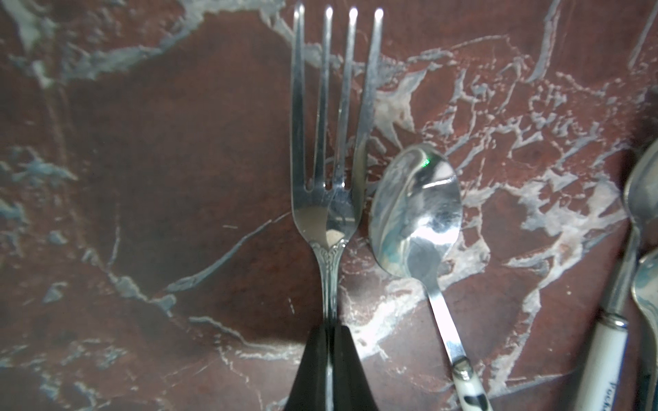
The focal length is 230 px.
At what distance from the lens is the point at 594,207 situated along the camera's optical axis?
0.102m

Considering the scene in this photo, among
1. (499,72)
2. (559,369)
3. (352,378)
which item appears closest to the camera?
(352,378)

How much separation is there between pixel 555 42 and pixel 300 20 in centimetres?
9.5

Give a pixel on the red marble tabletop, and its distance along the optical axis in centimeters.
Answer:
(143, 178), 7.9 centimeters

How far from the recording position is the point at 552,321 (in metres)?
0.111

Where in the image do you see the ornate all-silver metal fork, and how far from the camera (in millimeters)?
(331,213), 84 millimeters

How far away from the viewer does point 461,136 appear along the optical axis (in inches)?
3.51

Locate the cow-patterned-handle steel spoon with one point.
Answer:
[416,209]

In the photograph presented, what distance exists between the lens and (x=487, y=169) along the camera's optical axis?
0.093 meters

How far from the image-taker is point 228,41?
74 millimetres

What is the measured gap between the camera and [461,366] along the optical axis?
0.101 meters

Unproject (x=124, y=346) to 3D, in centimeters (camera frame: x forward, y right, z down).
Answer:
(8.9, -7.9, 5.1)

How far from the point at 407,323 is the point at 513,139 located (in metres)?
0.083

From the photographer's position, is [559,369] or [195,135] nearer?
[195,135]

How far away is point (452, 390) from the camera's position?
0.367 feet

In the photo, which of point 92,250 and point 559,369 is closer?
point 92,250

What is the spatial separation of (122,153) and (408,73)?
0.333ft

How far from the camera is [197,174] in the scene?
3.17 inches

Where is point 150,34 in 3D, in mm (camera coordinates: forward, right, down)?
(72, -55, -50)

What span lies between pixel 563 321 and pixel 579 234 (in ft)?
0.136
